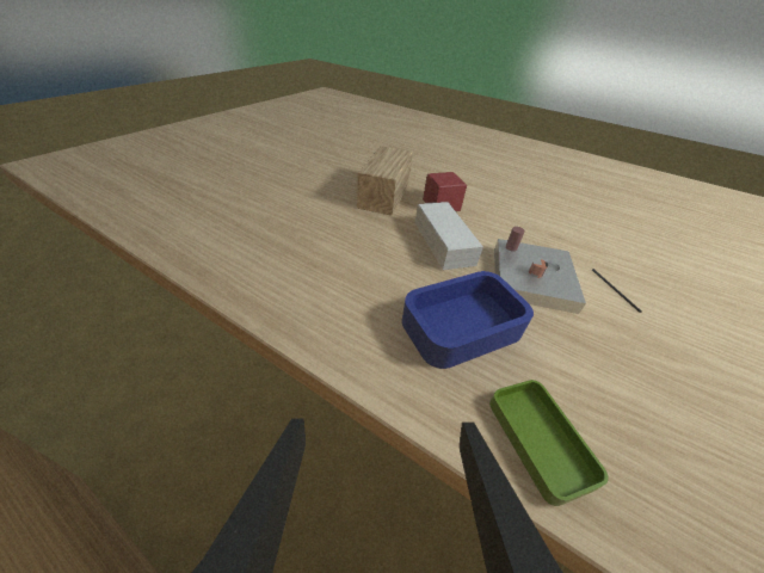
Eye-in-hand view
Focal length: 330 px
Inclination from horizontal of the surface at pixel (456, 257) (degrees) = 90
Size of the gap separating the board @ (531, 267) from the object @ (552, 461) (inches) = 4.3
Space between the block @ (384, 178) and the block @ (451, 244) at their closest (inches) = 1.4
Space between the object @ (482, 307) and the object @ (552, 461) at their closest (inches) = 1.5
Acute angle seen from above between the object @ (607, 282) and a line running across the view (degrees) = 74
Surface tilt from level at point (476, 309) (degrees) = 0
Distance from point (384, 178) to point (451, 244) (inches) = 5.5
